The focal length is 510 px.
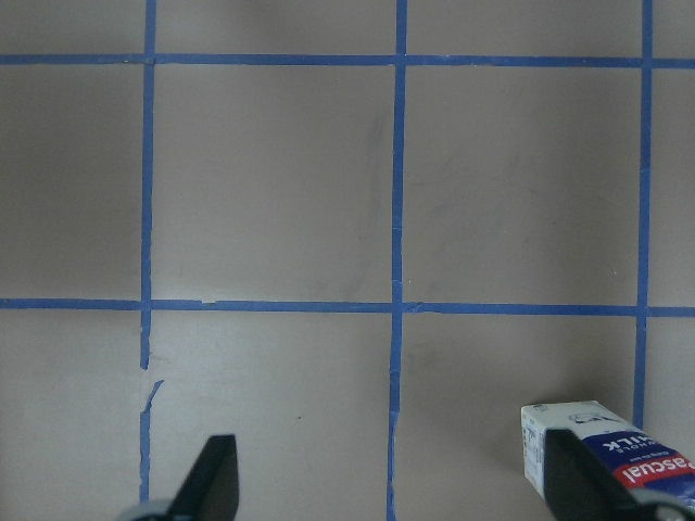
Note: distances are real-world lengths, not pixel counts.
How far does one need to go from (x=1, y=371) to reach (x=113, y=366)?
0.113 m

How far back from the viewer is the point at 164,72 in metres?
0.485

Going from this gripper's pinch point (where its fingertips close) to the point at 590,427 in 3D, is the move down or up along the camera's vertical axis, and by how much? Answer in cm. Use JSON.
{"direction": "down", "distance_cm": 7.5}

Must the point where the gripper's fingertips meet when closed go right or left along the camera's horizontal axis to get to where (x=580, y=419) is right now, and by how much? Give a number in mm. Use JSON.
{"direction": "right", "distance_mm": 180}

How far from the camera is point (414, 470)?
49.5cm

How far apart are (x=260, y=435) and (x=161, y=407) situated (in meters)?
0.101

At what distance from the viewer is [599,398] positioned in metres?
0.492

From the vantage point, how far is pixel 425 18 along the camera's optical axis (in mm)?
481

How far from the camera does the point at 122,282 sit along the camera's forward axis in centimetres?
49.2

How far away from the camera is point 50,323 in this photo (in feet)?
1.621

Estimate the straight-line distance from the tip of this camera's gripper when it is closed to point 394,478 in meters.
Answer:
0.372

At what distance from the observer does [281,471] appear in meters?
0.497

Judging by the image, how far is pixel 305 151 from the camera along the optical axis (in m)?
0.486

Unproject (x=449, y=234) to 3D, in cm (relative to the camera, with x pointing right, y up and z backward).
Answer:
(9.6, 2.5, -48.8)

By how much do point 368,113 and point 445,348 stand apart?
0.239 meters

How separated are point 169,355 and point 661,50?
55.8 cm

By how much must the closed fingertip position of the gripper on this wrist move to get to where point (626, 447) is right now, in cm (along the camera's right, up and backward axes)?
(18.3, -7.5, -19.5)

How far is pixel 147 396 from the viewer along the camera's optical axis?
496 millimetres

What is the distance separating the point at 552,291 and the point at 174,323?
36.8 centimetres

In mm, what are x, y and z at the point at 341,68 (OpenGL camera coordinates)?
(-8, 183, -483)

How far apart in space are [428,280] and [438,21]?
0.248 m

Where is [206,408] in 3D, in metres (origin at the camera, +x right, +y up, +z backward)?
(-0.140, -0.145, -0.496)
